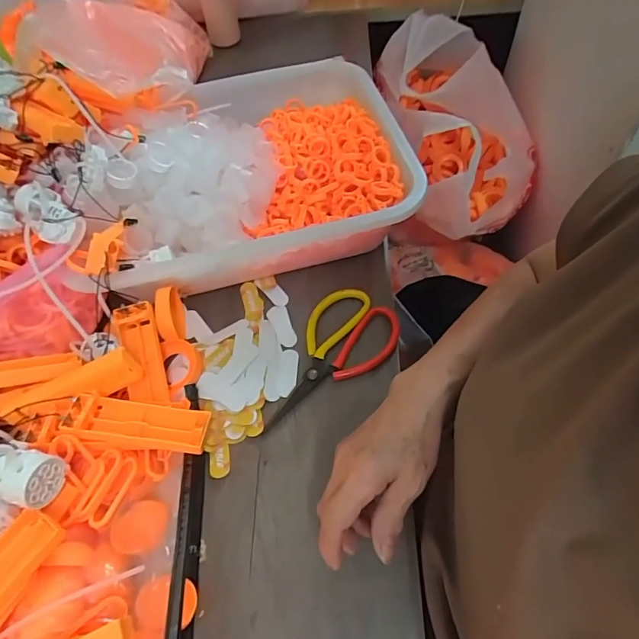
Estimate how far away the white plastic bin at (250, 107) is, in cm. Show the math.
Edges: (110, 276), (422, 200)
Actual size ≈ 37.8 cm
Size in the image = √((422 - 110)² + (276 - 200)²) = 321 px
Focal length ≈ 440 px
Distance = focal length × actual size / size in the image = 440 × 37.8 / 321 = 51.8 cm
